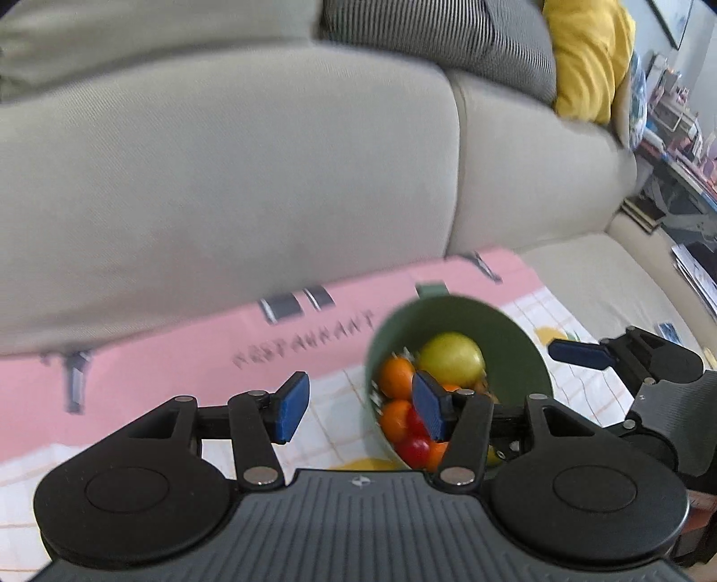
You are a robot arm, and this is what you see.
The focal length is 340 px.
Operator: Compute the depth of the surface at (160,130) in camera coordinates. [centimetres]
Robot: 24.5 cm
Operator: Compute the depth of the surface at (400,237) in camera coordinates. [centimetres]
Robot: 45.3 cm
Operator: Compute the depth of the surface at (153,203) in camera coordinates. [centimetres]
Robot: 27.0 cm
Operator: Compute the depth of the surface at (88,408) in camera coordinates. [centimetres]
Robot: 23.6 cm
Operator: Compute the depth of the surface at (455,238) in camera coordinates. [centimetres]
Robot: 51.8 cm
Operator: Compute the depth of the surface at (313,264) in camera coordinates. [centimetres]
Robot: 40.2 cm
